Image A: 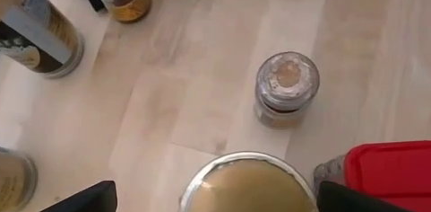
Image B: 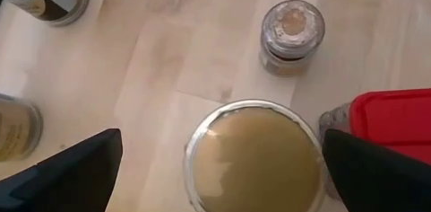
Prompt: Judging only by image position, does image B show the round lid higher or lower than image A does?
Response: higher

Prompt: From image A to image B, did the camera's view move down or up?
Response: down

